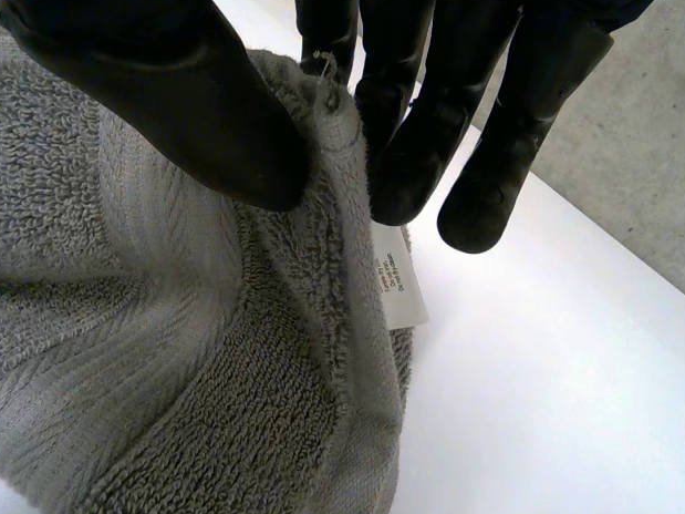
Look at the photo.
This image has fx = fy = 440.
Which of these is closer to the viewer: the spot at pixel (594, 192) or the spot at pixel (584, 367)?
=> The spot at pixel (584, 367)
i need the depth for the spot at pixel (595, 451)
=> 305 mm
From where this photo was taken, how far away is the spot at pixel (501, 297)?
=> 364 mm
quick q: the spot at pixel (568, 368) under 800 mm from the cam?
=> Yes
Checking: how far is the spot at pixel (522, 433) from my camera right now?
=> 290 mm
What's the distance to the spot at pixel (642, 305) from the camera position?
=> 443 mm
